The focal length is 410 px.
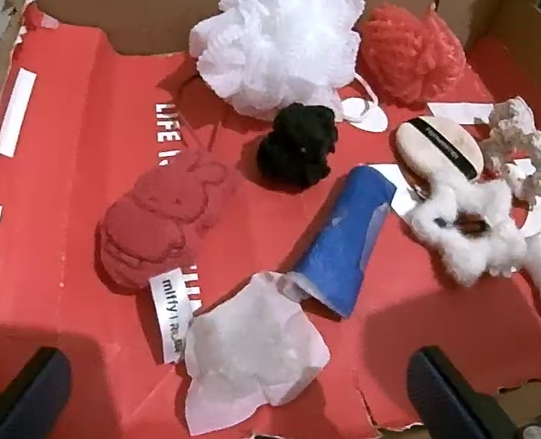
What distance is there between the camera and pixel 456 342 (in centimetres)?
16.8

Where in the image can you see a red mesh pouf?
[410, 54]

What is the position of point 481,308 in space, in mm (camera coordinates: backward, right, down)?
(-180, 105, 42)

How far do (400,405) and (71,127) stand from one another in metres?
0.20

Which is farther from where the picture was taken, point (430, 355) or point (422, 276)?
point (422, 276)

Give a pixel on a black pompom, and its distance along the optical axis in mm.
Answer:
(298, 146), 181 mm

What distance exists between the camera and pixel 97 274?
16.6cm

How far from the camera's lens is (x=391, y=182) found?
20.0 centimetres

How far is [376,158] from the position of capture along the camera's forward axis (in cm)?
22.5

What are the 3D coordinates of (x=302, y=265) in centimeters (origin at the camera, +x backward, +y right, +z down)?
(-16.3, 1.3, 1.8)

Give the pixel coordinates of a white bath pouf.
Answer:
(280, 44)

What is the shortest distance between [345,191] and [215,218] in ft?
0.20

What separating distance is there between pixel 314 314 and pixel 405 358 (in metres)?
0.04

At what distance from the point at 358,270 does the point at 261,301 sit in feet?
0.15

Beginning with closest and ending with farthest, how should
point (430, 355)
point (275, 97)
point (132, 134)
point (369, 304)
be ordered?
point (430, 355)
point (369, 304)
point (275, 97)
point (132, 134)

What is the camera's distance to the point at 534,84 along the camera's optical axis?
0.26 meters

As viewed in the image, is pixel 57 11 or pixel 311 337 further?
pixel 57 11

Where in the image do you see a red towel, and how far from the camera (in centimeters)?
(149,224), 15.5 centimeters

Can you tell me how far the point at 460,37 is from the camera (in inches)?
11.52

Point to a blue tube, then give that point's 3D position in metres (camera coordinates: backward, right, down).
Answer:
[343,238], at (-0.171, 0.031, 0.008)

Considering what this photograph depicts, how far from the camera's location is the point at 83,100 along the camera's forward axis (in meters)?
0.20

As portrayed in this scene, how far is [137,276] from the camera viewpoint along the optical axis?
15.1cm
